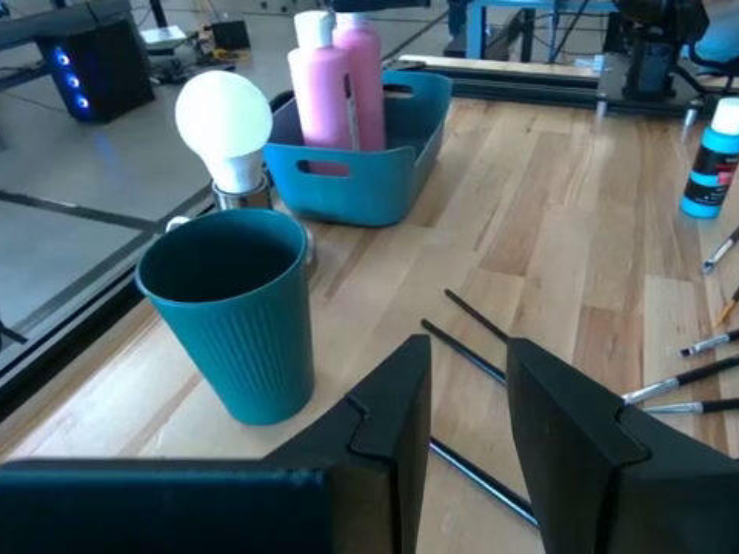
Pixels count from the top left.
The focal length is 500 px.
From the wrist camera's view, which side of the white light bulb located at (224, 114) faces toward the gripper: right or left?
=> right
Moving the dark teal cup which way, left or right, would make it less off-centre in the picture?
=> right
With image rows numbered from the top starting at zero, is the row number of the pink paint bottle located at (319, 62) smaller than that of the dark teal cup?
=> yes
